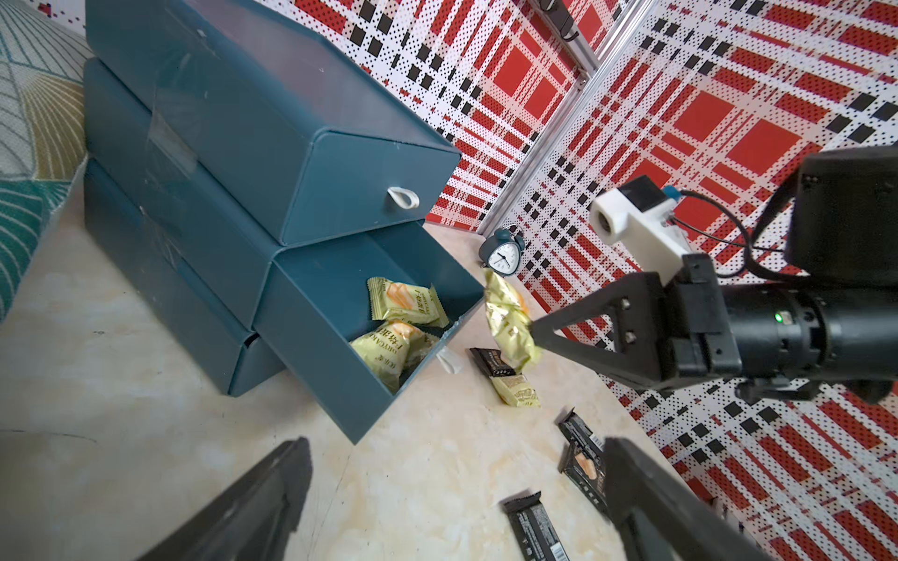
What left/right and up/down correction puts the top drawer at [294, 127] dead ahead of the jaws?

Left by 0.079 m, then up by 0.080 m.

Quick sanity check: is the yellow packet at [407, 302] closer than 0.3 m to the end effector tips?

Yes.

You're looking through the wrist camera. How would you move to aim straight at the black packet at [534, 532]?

Right by 0.080 m, then down by 0.263 m.

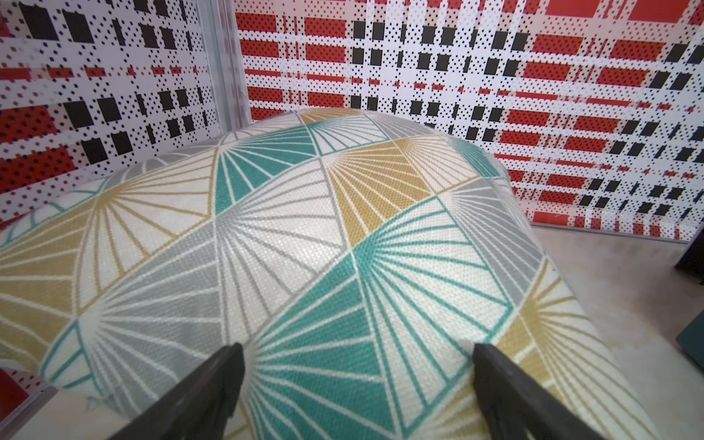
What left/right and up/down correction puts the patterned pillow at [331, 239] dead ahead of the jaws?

Left by 0.013 m, then up by 0.021 m.

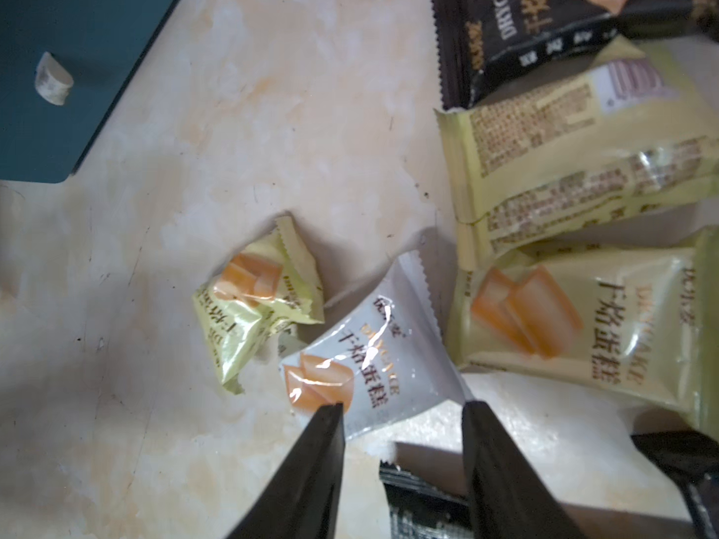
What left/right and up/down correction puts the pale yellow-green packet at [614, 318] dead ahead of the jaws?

Right by 0.063 m, then up by 0.025 m.

